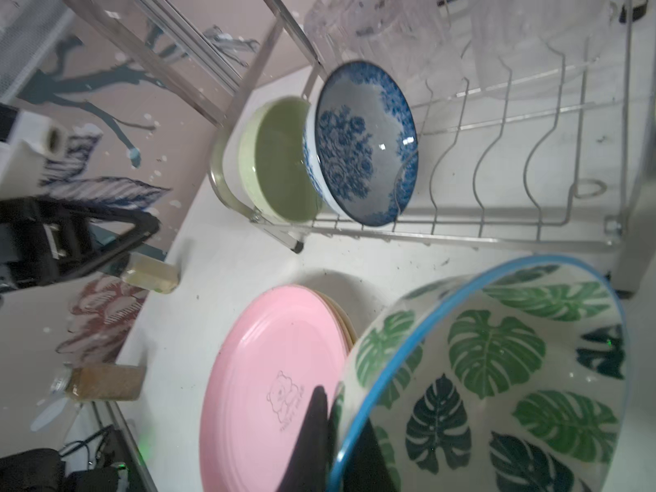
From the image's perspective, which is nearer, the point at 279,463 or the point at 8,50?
the point at 279,463

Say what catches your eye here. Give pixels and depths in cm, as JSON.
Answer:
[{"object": "green-leaf-print bowl", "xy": [494, 366], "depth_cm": 12.5}]

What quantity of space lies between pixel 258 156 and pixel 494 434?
23.5cm

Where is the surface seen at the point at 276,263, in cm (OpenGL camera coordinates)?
(-7.2, -2.3, -39.6)

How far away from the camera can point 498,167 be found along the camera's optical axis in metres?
0.25

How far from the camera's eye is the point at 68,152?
1.861ft

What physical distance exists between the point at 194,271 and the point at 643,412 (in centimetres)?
58.2

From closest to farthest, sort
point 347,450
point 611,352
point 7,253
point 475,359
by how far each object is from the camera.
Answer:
1. point 347,450
2. point 611,352
3. point 475,359
4. point 7,253

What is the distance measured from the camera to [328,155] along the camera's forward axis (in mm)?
248

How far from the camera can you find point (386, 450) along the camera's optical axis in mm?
112

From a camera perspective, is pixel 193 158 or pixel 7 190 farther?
pixel 193 158

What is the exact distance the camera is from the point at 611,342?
96 millimetres

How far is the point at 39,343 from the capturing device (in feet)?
1.87

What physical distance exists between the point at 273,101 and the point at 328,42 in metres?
0.09

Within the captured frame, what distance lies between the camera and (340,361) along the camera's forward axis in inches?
9.44

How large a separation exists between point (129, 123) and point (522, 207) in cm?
76.4

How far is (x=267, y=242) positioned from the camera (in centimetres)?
42.9

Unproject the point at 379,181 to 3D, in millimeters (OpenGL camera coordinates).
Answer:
(50, 59, -266)
